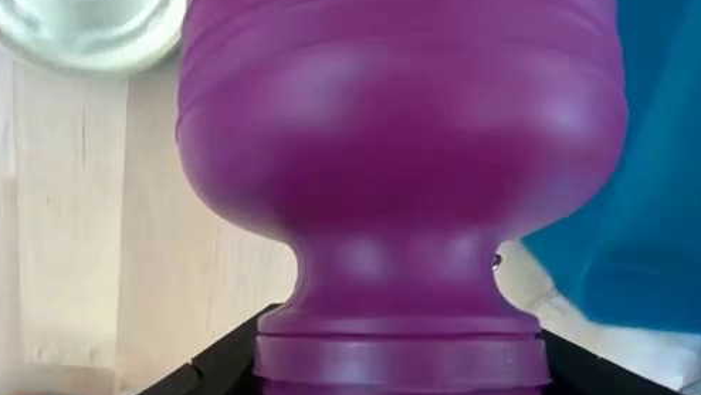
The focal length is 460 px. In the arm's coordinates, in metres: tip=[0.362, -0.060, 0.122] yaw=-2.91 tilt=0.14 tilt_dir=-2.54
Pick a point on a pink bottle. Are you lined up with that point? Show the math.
Pink bottle: at (403, 115)
Going straight down, the gripper lands at: (384, 320)
Offset right in the image ≈ -0.007 m (measured parallel to the ground, though from here the point appears right of the landing spot)
Offset up in the image ≈ 0.049 m
Image right, in the arm's axes = (cos(yaw), sin(yaw)) = (cos(-2.91), sin(-2.91)) = (-0.973, -0.230)
Image up, in the arm's axes = (-sin(yaw), cos(yaw)) = (0.230, -0.973)
Move = offset right × image right + offset up × image up = -0.007 × (-0.973, -0.230) + 0.049 × (0.230, -0.973) = (0.018, -0.046) m
New position = tip + move = (0.362, -0.060) + (0.018, -0.046) = (0.380, -0.106) m
Distance to move = √(0.018² + (-0.046)²) = 0.049 m
Lined up (within 0.02 m)? 0.049 ≥ 0.02, so no
